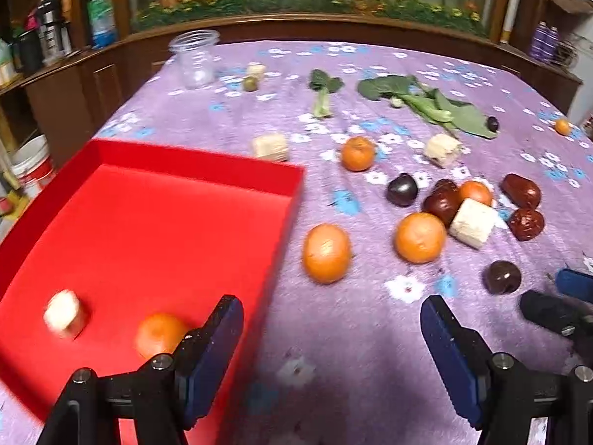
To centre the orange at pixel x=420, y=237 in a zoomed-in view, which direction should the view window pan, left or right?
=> Right
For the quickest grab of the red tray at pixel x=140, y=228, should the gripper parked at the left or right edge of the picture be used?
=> Left
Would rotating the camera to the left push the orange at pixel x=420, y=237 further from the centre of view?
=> Yes
